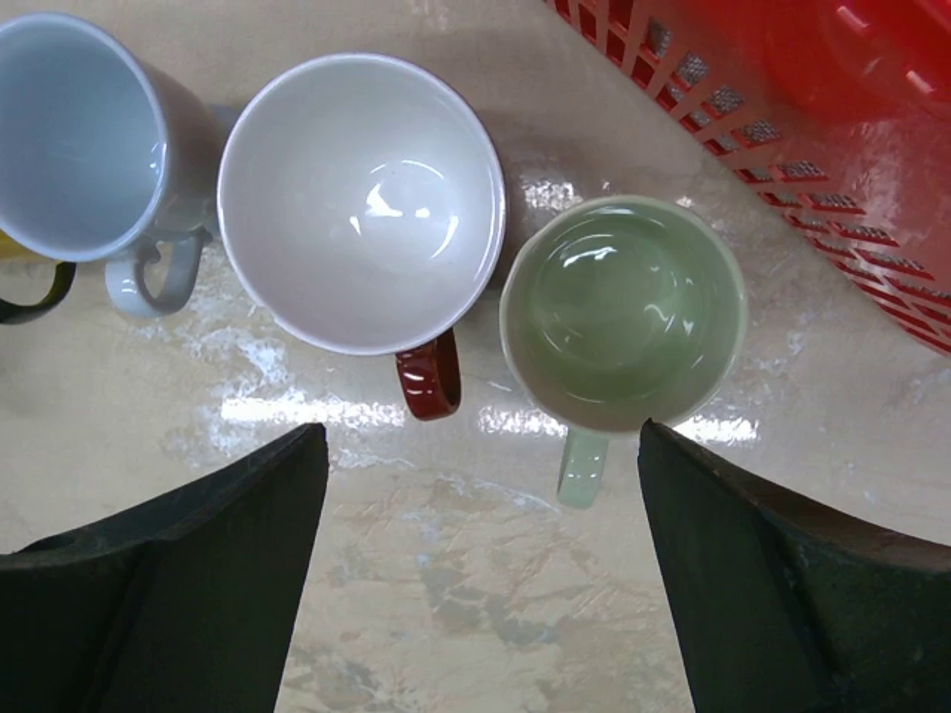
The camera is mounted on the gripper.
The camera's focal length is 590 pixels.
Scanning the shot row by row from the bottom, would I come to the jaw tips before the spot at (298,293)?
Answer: Yes
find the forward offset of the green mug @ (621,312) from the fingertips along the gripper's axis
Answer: 123 mm
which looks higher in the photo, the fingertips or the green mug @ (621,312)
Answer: The green mug @ (621,312)
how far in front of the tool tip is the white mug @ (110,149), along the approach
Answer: 162 mm
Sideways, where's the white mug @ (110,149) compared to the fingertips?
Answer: Left by 170 mm
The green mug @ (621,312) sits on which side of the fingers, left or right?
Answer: Right
